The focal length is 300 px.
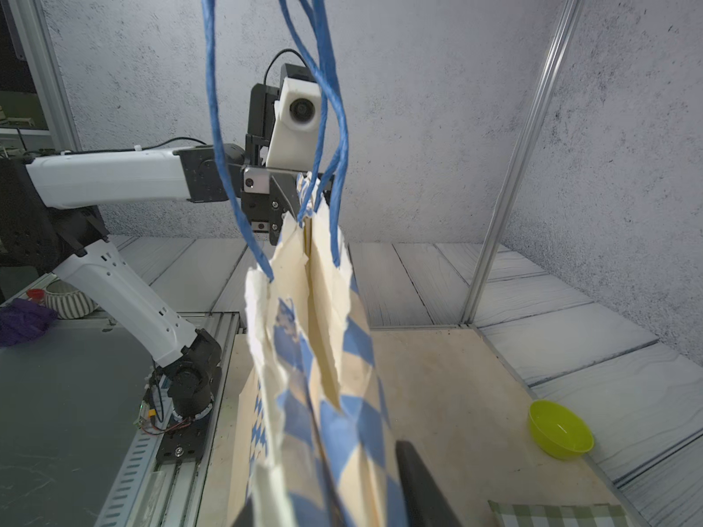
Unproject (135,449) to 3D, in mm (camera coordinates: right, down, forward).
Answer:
(-354, 283, 461)

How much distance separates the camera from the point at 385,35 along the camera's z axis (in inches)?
23.69

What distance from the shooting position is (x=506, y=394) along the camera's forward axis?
656 mm

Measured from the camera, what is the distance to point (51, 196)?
0.35m

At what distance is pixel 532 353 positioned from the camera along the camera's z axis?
70.3 centimetres

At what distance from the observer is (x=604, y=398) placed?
0.55 metres

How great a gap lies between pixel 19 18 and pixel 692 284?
1.14 metres

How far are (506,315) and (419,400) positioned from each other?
0.36 meters

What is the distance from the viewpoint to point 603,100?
59.8 cm

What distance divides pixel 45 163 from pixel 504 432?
2.634 feet

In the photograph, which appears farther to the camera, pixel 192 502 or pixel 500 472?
pixel 500 472

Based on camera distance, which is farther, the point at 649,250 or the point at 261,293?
the point at 649,250

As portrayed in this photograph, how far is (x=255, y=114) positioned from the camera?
1.060ft

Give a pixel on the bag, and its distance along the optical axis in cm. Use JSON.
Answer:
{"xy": [319, 365], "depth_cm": 9.6}

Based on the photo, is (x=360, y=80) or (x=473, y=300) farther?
(x=473, y=300)

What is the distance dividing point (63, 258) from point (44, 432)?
0.32m

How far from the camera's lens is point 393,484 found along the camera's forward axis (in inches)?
2.64

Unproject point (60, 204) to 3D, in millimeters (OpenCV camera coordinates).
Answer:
(-348, -65, 352)
